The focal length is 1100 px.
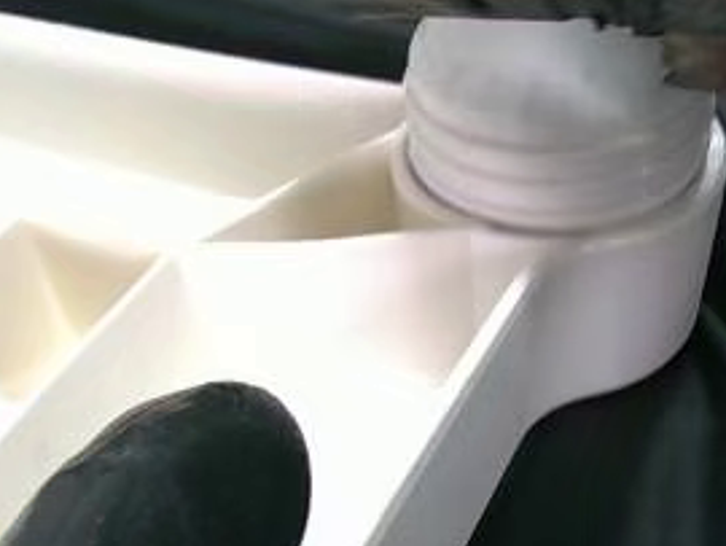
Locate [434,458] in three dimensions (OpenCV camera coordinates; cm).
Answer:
(1.0, 2.4, 14.2)

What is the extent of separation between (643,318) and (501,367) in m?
0.032

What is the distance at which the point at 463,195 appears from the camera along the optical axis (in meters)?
0.171

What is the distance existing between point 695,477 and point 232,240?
0.085 metres

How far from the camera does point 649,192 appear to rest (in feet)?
0.543

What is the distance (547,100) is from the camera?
0.518ft

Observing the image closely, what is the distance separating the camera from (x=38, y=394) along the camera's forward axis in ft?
0.533

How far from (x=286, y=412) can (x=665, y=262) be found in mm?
93

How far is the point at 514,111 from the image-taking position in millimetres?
161

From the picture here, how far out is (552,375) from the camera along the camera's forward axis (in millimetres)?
181

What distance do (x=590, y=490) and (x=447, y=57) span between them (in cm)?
7.2

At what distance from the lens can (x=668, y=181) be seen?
6.53 inches

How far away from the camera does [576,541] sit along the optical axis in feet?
0.552

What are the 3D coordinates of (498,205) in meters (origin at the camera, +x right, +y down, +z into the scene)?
(0.021, -0.010, 0.168)

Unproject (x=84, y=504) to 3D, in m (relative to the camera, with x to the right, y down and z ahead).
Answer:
(-0.018, 0.015, 0.074)

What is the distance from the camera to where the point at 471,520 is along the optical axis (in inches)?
6.46
